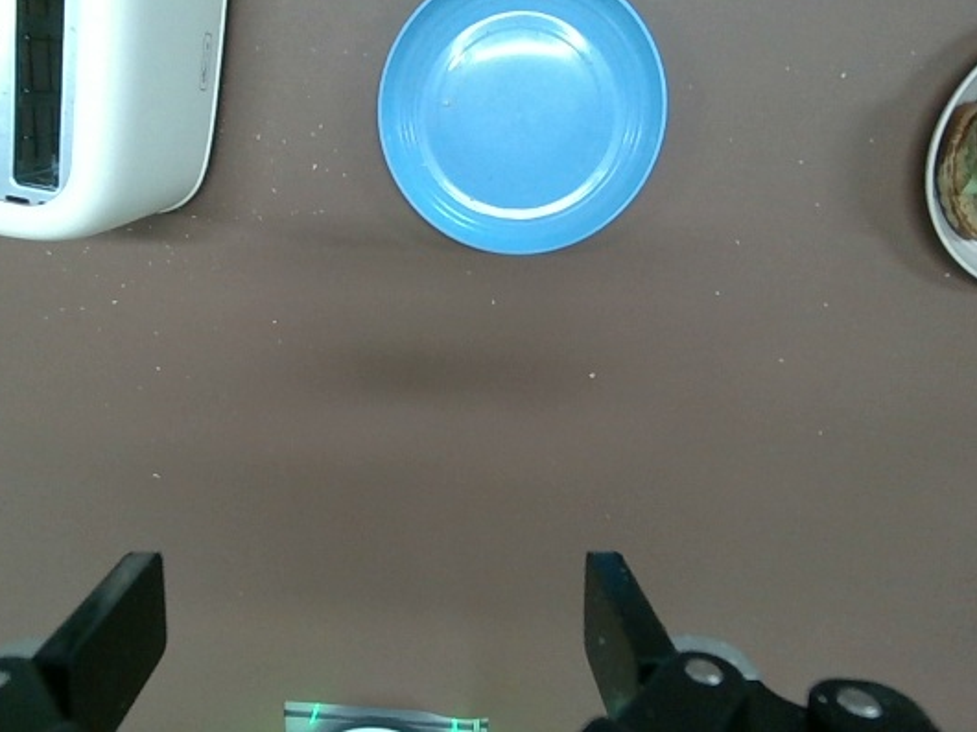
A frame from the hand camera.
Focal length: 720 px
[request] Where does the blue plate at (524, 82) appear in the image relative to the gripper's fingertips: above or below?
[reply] above
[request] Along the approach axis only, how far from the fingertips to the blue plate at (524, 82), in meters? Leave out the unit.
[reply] 0.358
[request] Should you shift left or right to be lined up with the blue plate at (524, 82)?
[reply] right
